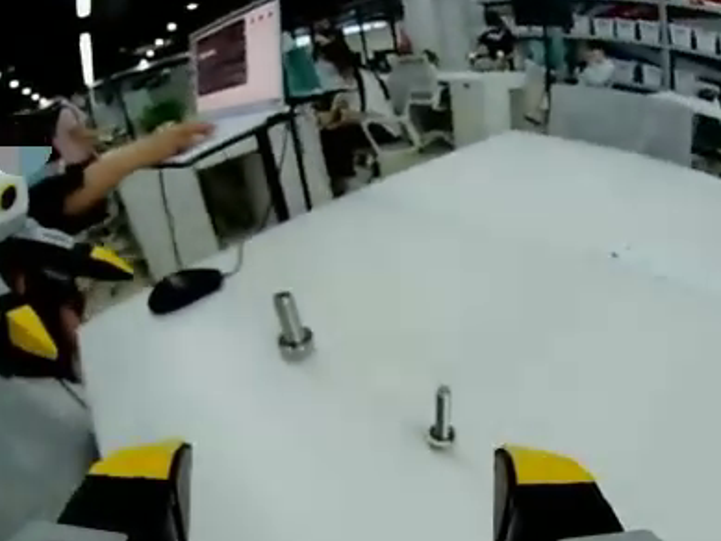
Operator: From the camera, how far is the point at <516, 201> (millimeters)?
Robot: Its depth is about 607 mm.
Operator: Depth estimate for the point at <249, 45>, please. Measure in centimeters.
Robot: I'd estimate 69.7 cm.
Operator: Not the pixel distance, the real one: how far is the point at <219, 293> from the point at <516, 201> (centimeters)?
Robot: It's about 47.7 cm.
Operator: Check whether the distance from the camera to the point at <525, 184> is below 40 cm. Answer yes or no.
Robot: No
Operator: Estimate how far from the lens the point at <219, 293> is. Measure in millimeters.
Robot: About 489 mm.
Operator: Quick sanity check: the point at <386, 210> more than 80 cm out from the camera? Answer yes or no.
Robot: No
